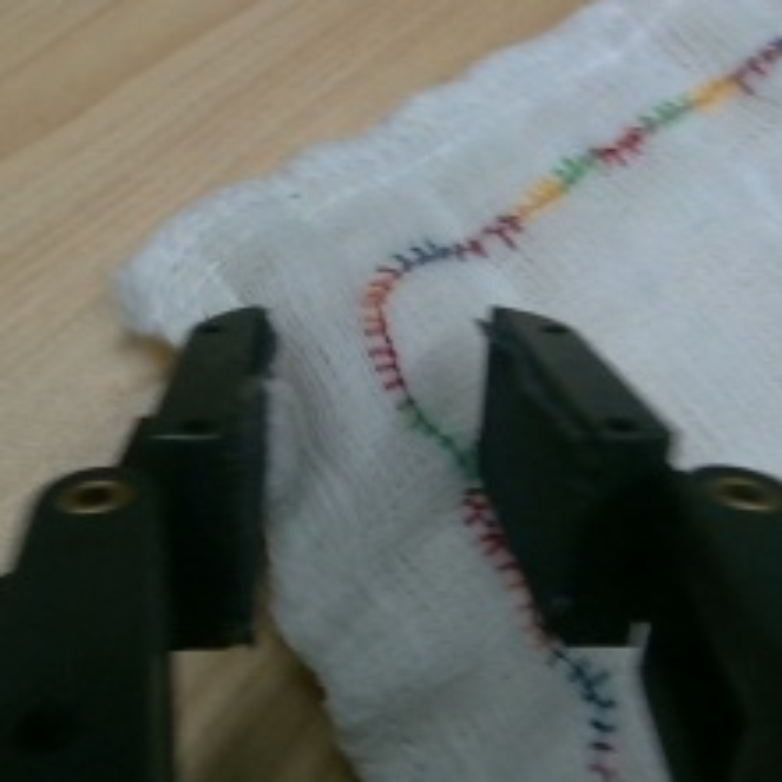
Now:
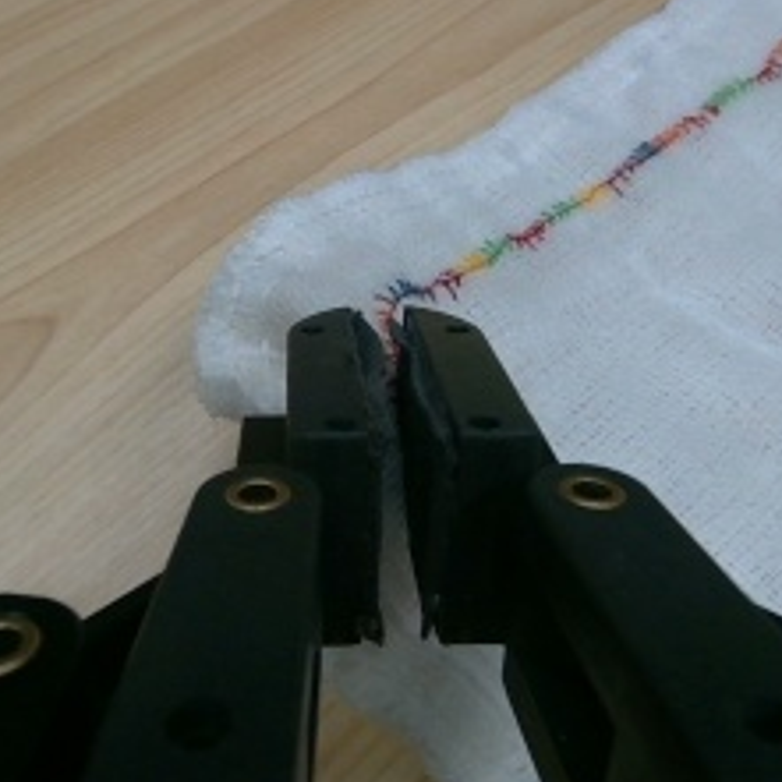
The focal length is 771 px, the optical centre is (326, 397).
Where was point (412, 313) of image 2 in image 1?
moved
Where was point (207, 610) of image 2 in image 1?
on the gripper
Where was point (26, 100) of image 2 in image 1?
out of view
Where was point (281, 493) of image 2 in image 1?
on the gripper
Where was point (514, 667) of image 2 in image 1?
on the gripper
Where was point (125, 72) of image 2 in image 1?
out of view
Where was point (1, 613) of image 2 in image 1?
on the gripper
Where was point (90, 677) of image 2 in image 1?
on the gripper
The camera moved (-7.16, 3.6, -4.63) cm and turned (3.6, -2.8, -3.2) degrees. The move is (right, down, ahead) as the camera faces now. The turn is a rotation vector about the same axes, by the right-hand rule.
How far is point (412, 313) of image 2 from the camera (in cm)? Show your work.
Match in image 1: it moved, so can't triangulate
Estimated depth: about 11.0 cm
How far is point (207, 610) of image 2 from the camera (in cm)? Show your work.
Match in image 1: it moves with the camera, so can't triangulate
Estimated depth: about 6.1 cm
